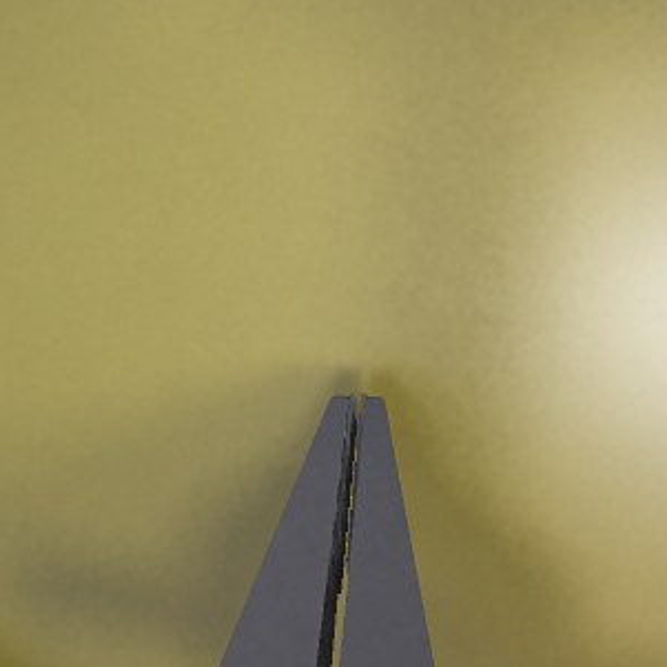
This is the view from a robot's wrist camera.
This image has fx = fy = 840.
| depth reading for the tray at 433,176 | 0.14 meters |
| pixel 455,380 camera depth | 0.14 meters |
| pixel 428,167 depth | 0.14 meters |
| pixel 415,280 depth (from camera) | 0.14 meters |
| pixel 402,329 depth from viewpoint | 0.15 meters |
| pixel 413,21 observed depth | 0.13 meters |
